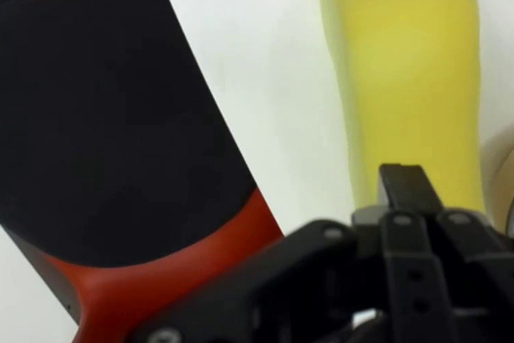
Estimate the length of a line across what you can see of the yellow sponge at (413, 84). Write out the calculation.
Actual size ≈ 7.4 cm
Endpoints: (341, 93), (479, 76)
Apparent size = √((479 − 341)² + (93 − 76)²) = 139 px
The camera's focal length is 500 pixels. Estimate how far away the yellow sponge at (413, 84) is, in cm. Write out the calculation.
Depth = focal length × actual size / apparent size = 500 × 7.4 / 139 = 26.6 cm
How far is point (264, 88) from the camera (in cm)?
37.8
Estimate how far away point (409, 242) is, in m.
0.116
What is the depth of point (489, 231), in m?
0.124
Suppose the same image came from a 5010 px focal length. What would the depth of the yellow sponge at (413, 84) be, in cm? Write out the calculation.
Depth = focal length × actual size / apparent size = 5010 × 7.4 / 139 = 266.7 cm
